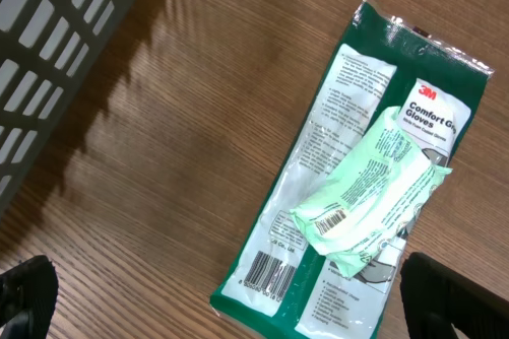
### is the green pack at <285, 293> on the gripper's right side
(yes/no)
yes

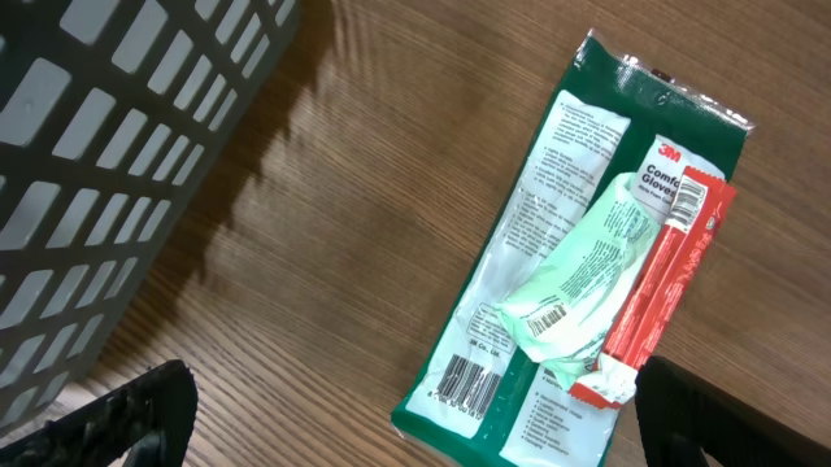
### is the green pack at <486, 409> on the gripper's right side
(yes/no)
yes

